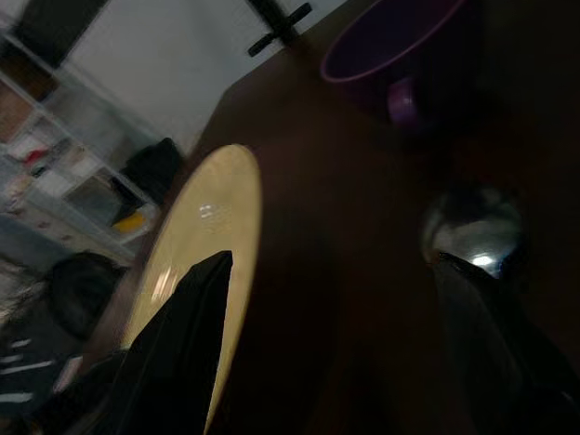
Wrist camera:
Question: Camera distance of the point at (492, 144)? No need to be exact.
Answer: 18 centimeters

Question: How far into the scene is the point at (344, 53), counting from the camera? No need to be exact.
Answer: 23 centimeters

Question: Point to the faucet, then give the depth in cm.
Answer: I don't see any faucet in this image.

